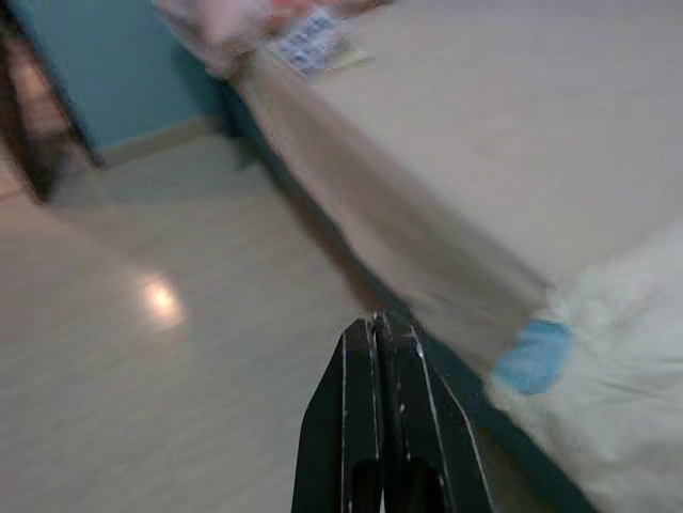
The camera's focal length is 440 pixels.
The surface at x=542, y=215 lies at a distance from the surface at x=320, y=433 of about 503 mm.
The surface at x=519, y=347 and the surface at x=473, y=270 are 101 mm apart.
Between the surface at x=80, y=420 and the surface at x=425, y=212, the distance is 801 mm.
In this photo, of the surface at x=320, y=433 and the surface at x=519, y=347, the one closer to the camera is the surface at x=320, y=433.
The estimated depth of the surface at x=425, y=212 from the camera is 569 mm.
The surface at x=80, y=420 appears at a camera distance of 869 mm.
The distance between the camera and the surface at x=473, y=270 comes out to 523 mm.
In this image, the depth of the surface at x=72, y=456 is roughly 833 mm.
